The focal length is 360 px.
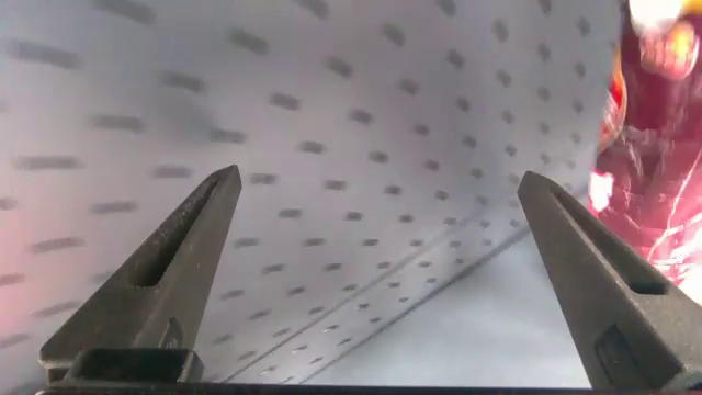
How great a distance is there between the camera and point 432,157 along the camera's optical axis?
18.7cm

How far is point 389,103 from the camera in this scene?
0.521ft

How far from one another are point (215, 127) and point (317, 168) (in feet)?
0.152

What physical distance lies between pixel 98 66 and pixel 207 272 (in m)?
0.068

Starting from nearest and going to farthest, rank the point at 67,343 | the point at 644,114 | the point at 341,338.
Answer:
the point at 67,343
the point at 644,114
the point at 341,338

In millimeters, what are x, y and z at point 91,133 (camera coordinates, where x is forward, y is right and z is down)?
(112, -82, -21)

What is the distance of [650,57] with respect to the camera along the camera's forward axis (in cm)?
10.0

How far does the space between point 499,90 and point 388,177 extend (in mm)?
72

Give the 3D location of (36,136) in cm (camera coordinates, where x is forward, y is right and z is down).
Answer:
(10.6, -9.4, -1.9)

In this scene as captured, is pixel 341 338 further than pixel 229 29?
Yes

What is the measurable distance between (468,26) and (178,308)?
0.506ft

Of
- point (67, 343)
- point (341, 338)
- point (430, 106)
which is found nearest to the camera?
point (67, 343)

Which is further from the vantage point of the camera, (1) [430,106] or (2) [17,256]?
(1) [430,106]

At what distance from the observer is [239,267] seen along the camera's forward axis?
0.551ft

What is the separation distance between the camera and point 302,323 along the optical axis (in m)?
0.210

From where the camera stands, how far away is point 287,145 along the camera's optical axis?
14.6 centimetres

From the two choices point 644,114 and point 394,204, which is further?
point 394,204

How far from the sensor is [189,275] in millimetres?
86

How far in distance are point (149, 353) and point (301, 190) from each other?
0.104m

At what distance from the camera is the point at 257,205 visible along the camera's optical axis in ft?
0.507

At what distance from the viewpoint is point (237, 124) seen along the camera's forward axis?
132 mm

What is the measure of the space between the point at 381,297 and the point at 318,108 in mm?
136

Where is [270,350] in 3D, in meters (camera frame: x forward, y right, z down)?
(0.210, -0.049, 0.088)
